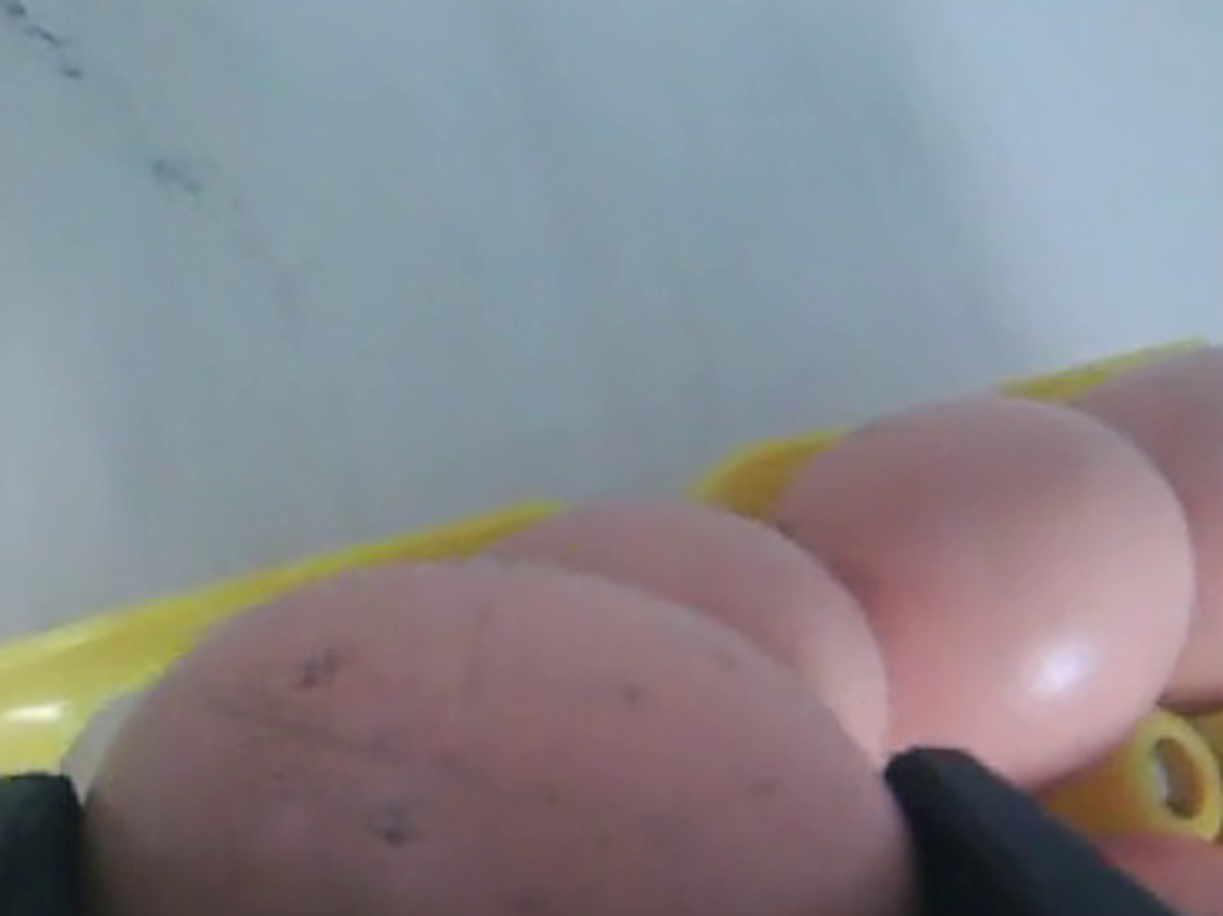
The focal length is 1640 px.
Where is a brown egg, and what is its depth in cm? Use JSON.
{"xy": [502, 884], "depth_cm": 9.4}
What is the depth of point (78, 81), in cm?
21.7
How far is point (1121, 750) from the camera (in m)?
0.18
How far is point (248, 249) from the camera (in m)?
0.22
